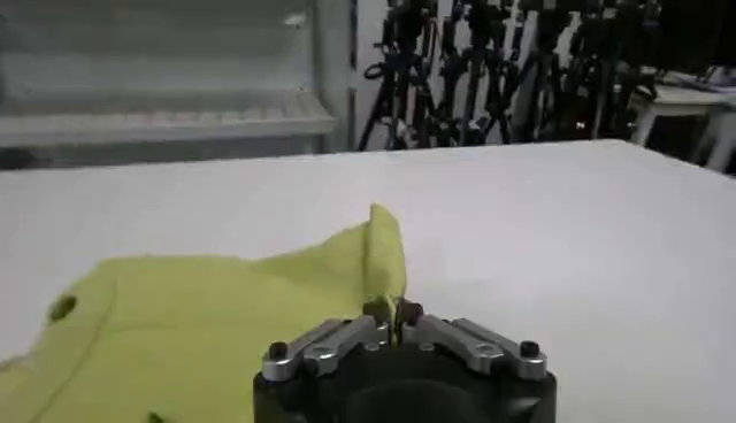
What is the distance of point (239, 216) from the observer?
1.338ft

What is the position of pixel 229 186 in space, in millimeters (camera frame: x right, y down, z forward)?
(-175, -37, 475)

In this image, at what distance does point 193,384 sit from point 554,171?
1.797 feet

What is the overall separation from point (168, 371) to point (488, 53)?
1.308 m

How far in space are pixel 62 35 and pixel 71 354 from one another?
4.040 ft

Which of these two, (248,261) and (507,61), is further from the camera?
(507,61)

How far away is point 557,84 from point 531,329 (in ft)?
4.427

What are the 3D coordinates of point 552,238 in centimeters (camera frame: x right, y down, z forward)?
(19.3, 2.3, 39.7)

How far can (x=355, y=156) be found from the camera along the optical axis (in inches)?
23.25

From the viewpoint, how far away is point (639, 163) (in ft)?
2.080

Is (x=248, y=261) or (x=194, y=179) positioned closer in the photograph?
(x=248, y=261)

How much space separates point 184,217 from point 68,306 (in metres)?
0.139

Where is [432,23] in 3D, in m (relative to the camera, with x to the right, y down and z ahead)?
(0.169, -0.512, 1.001)

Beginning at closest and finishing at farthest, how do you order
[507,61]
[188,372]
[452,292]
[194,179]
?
[188,372], [452,292], [194,179], [507,61]

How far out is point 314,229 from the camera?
39.3 cm

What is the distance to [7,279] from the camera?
0.300 metres

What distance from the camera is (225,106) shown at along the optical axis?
3.573 feet

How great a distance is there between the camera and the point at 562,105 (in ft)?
4.339

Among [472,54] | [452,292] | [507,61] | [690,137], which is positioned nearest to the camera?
[452,292]

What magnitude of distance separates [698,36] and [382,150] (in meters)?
1.239

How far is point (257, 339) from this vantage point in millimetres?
258

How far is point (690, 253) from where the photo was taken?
381mm

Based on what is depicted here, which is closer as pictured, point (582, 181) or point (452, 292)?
point (452, 292)
